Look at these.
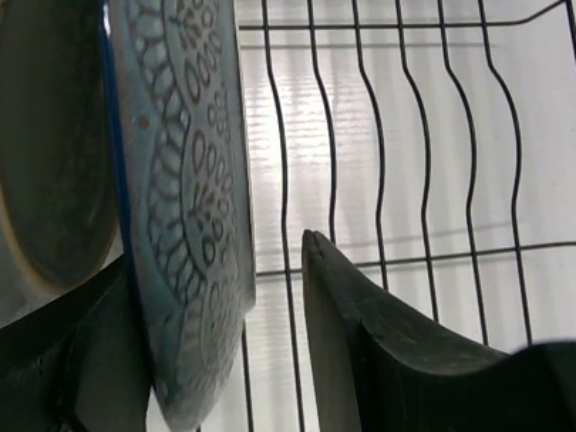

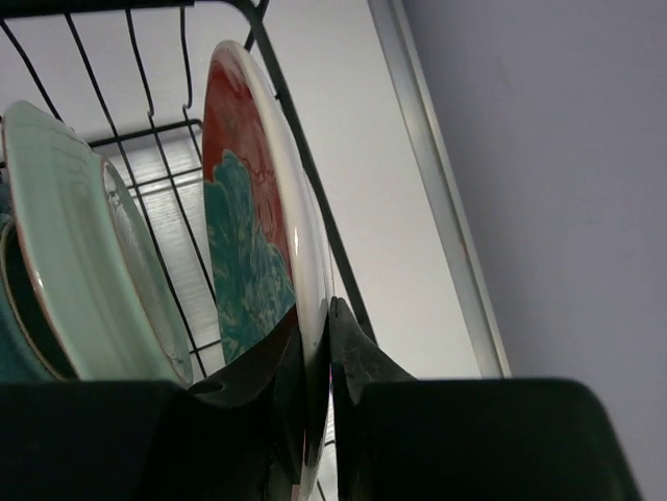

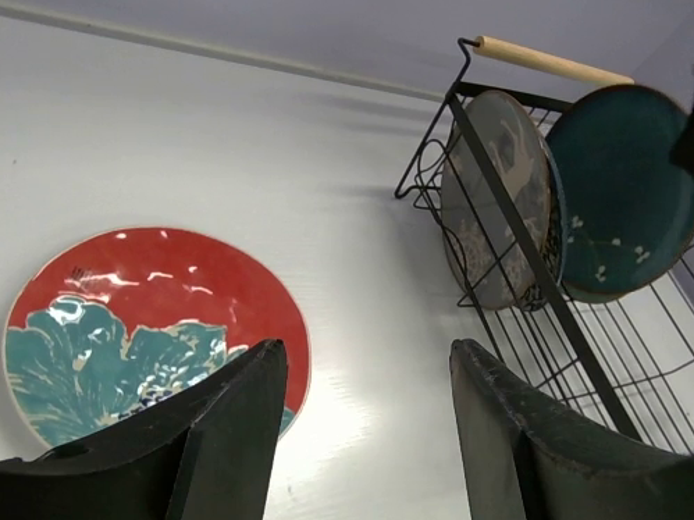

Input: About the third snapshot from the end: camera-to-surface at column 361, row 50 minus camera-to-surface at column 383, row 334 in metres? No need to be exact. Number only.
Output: 0.24
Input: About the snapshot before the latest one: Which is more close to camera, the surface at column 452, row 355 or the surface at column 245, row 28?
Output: surface at column 245, row 28
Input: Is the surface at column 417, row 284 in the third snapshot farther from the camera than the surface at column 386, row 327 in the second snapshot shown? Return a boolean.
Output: true
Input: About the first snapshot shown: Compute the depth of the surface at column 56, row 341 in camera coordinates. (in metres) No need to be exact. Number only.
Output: 0.08
